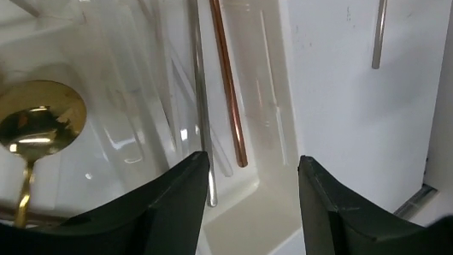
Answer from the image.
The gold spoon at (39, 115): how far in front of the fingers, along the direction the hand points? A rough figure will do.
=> 2 cm
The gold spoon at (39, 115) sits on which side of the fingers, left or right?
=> left
